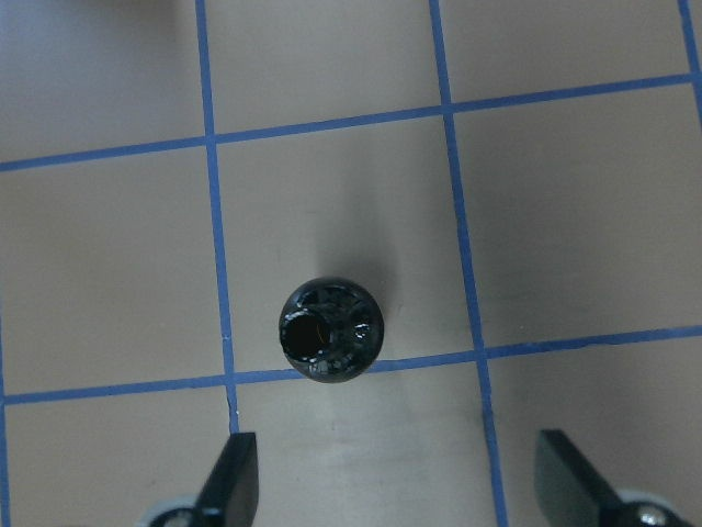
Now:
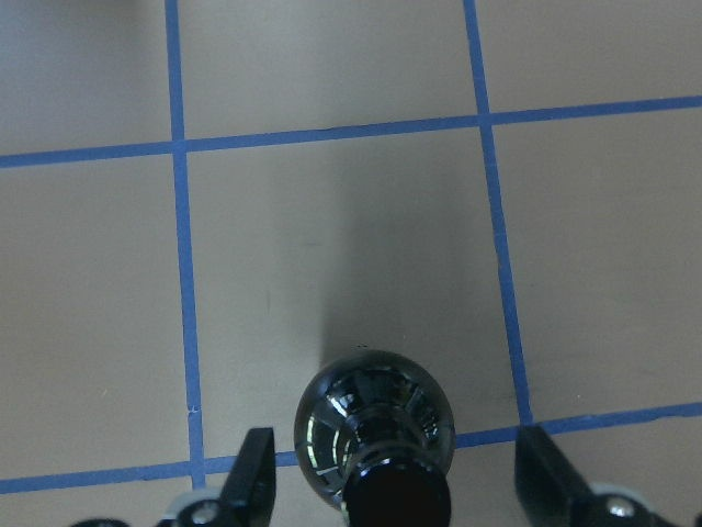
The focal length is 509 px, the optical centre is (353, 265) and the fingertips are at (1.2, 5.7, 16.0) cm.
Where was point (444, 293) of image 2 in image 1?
[414, 248]
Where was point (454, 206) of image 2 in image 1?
[423, 180]
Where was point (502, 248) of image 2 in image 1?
[461, 212]
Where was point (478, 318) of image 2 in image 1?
[441, 268]
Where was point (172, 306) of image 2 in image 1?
[209, 262]
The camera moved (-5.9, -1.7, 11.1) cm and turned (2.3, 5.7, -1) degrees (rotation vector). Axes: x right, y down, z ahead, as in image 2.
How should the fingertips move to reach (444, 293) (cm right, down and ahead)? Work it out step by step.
Match in image 1: (414, 248)
Lens distortion: small
Corrected for the turn = (414, 248) rotated by (-2.3, -5.7, 1) degrees = (363, 269)
Disparity in x = 363 - 444 = -81 px
Pixels from centre = 363 - 353 = 10 px
Depth = (focal length * move right - pixels from centre * move ahead) / disparity = (509 * (-5.9) - 10 * 11.1) / (-81) = (-3003.1 - 111) / (-81) = -3114.1 / (-81) = 38.4 cm
Right of the camera = (x - centre x) * depth / focal length = (444 - 353) * 38.4 / 509 = 6.9 cm
Down from the camera = (y - centre y) * depth / focal length = (293 - 265) * 38.4 / 509 = 2.1 cm
Offset = (right, down, depth) - fingertips = (6.9, 2.1, 38.4) - (1.2, 5.7, 16.0) = (5.7, -3.6, 22.4) cm
Between the fingers? no
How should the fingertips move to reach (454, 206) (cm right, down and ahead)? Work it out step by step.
Match in image 1: (423, 180)
Lens distortion: small
Corrected for the turn = (423, 180) rotated by (-2.3, -5.7, 1) degrees = (373, 202)
Disparity in x = 373 - 454 = -81 px
Pixels from centre = 373 - 353 = 20 px
Depth = (focal length * move right - pixels from centre * move ahead) / disparity = (509 * (-5.9) - 20 * 11.1) / (-81) = (-3003.1 - 222) / (-81) = -3225.1 / (-81) = 39.8 cm
Right of the camera = (x - centre x) * depth / focal length = (454 - 353) * 39.8 / 509 = 7.9 cm
Down from the camera = (y - centre y) * depth / focal length = (206 - 265) * 39.8 / 509 = -4.6 cm
Offset = (right, down, depth) - fingertips = (7.9, -4.6, 39.8) - (1.2, 5.7, 16.0) = (6.7, -10.3, 23.8) cm
Between the fingers? no
